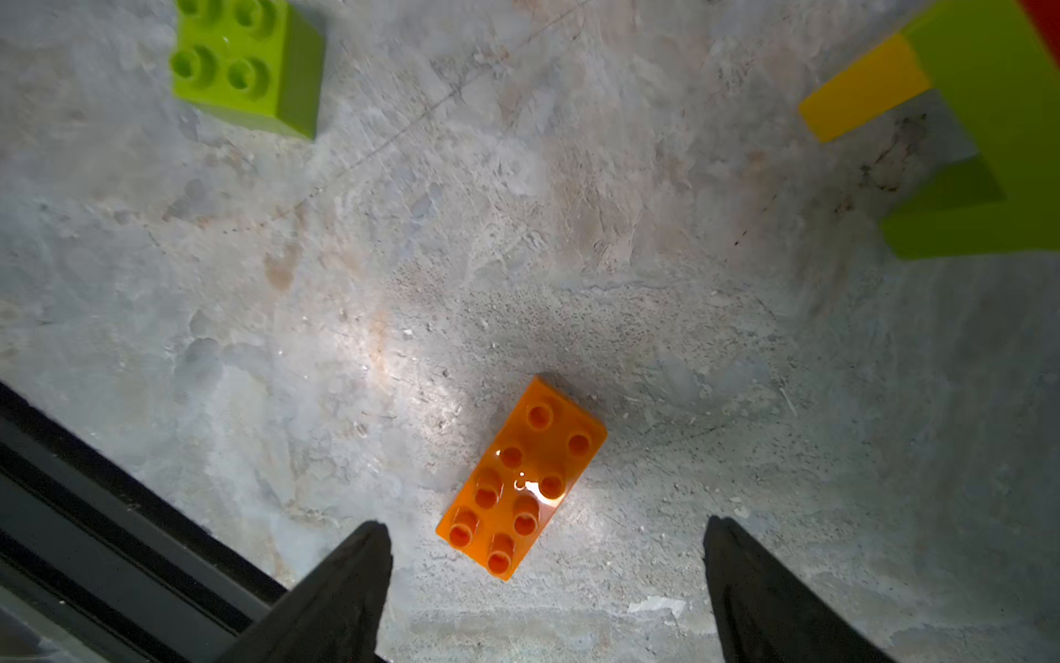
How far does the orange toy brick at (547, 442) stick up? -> 16 millimeters
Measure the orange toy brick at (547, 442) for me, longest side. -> 64 millimeters
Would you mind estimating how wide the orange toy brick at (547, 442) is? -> 30 millimeters
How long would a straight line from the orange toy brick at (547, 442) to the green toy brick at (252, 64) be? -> 140 millimeters
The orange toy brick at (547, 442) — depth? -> 128 millimeters
